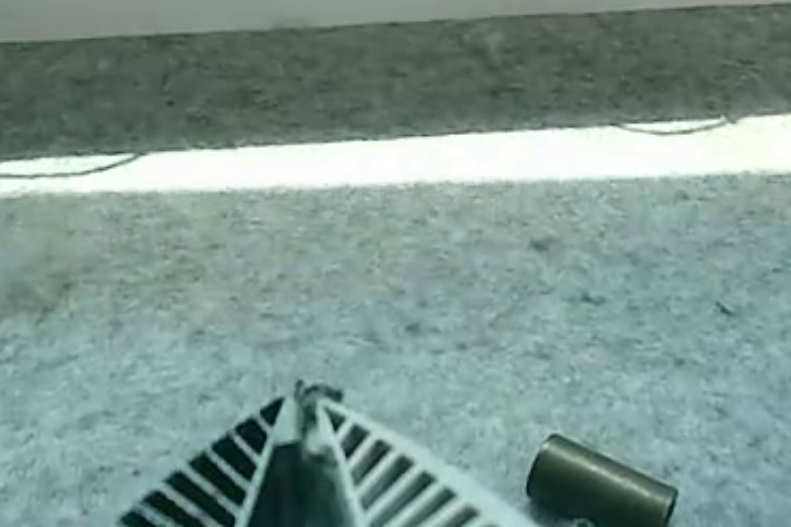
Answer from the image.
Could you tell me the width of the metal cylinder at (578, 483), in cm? About 1.5 cm across.
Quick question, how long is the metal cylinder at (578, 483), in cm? Roughly 3.5 cm.
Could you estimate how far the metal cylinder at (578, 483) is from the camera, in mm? About 240 mm.
